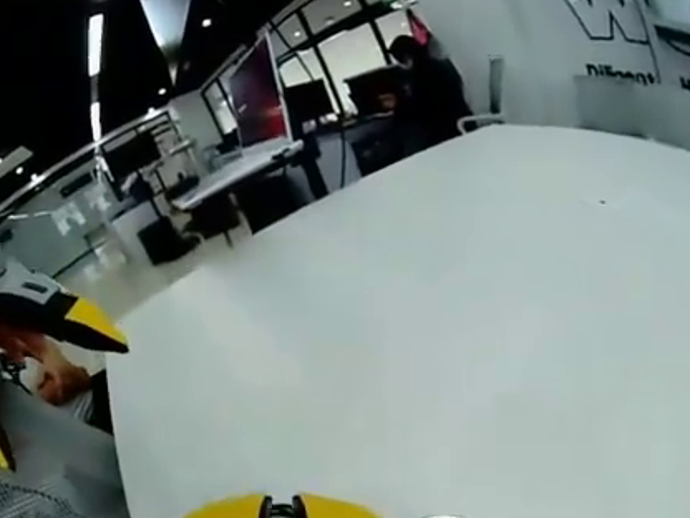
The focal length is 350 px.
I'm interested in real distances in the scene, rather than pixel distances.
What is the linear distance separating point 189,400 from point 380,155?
1883 mm

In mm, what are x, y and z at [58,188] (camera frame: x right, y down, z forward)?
(-3575, -1112, 3371)

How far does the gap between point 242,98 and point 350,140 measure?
46.71 inches

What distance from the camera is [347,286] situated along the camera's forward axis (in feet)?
1.143

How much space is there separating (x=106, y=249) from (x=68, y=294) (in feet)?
14.456

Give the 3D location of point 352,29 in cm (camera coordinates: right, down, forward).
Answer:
(18.1, -227.0, 292.3)

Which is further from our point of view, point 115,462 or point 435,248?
point 435,248

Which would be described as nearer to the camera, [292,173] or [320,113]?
[292,173]

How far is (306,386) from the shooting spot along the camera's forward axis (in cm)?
23.8

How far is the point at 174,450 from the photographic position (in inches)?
8.03

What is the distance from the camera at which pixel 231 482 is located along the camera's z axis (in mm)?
173

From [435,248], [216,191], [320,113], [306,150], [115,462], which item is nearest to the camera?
[115,462]

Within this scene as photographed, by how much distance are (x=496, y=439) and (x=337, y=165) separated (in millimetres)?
1832

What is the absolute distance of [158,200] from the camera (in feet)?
9.373

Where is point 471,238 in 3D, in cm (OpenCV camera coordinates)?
(13.9, -2.6, 36.6)

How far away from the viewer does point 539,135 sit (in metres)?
0.759

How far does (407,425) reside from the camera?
0.187 m

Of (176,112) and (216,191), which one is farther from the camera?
(176,112)

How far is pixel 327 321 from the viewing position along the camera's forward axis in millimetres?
303

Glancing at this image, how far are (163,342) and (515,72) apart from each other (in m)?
2.221

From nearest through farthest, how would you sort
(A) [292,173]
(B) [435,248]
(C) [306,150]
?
(B) [435,248] → (C) [306,150] → (A) [292,173]

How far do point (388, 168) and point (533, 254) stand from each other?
0.479 metres

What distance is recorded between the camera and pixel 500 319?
245 millimetres
